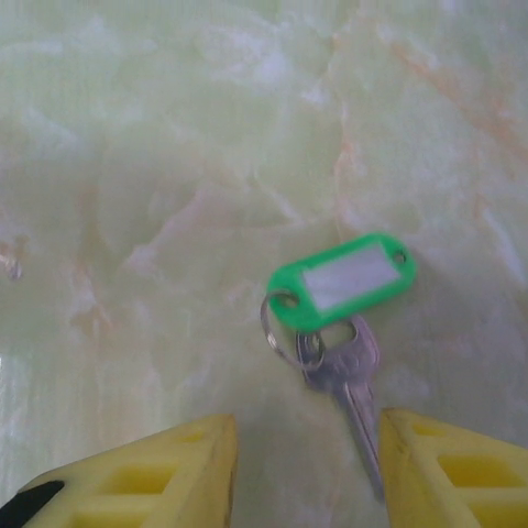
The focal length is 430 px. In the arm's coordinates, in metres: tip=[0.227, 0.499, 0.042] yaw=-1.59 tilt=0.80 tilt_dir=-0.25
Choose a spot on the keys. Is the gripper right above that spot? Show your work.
Keys: at (341, 282)
Spot straight below the gripper: (286, 429)
Error right in the image ≈ 0.016 m
Error up in the image ≈ 0.041 m
Image right, in the arm's axes = (cos(yaw), sin(yaw)) = (cos(-1.59), sin(-1.59)) = (-0.019, -1.000)
Image up, in the arm's axes = (-sin(yaw), cos(yaw)) = (1.000, -0.019)
Move = error right × image right + error up × image up = 0.016 × (-0.019, -1.000) + 0.041 × (1.000, -0.019) = (0.041, -0.017) m
New position = tip + move = (0.227, 0.499) + (0.041, -0.017) = (0.268, 0.482) m
Length of the move = √(0.041² + (-0.017)²) = 0.044 m
Lined up (within 0.02 m)? 0.044 ≥ 0.02, so no
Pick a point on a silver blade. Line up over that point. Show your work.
Silver blade: at (361, 424)
Spot straight below the gripper: (286, 429)
Error right in the image ≈ 0.022 m
Error up in the image ≈ 0.001 m
Image right, in the arm's axes = (cos(yaw), sin(yaw)) = (cos(-1.59), sin(-1.59)) = (-0.019, -1.000)
Image up, in the arm's axes = (-sin(yaw), cos(yaw)) = (1.000, -0.019)
Move = error right × image right + error up × image up = 0.022 × (-0.019, -1.000) + 0.001 × (1.000, -0.019) = (0.001, -0.022) m
New position = tip + move = (0.227, 0.499) + (0.001, -0.022) = (0.228, 0.477) m
Length of the move = √(0.001² + (-0.022)²) = 0.022 m
Already lined up (within 0.02 m)? 0.022 ≥ 0.02, so no
